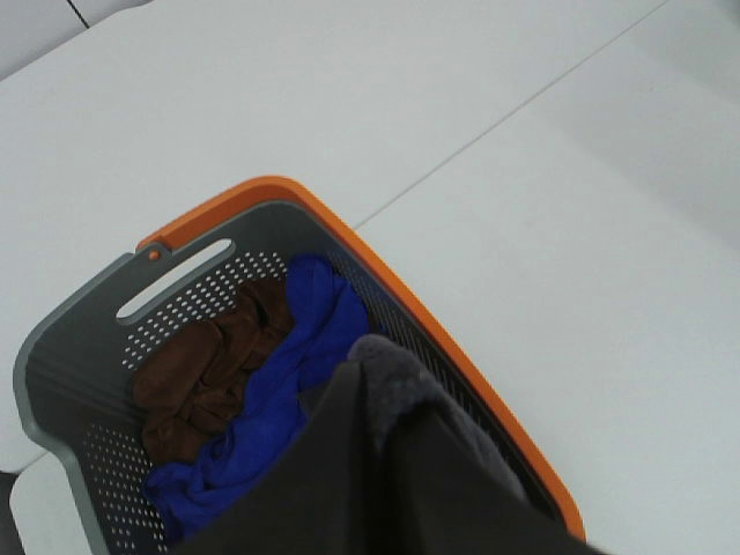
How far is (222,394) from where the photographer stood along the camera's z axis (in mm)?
524

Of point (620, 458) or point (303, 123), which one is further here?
point (303, 123)

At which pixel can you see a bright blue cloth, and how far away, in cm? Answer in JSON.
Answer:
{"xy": [290, 370], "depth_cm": 52.7}

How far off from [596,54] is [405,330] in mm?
475

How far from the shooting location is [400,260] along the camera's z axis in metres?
0.626

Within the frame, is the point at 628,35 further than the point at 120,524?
Yes

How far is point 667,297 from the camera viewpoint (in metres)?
0.558

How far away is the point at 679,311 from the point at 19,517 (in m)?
0.671

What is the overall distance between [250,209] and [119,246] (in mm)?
289

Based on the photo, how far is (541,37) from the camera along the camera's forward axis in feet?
2.434

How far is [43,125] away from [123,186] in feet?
0.629

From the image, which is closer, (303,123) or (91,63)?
(303,123)

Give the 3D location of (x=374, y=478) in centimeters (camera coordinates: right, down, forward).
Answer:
(0.1, 3.8, 9.6)

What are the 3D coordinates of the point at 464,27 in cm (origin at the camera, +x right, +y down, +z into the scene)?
(13.0, -30.3, 77.3)

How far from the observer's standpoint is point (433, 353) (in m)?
0.418

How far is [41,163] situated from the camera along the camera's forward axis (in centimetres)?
78.6

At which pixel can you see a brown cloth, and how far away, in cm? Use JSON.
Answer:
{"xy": [209, 375], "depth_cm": 53.2}

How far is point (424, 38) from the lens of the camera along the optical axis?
2.543 feet

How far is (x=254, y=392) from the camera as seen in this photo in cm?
52.8
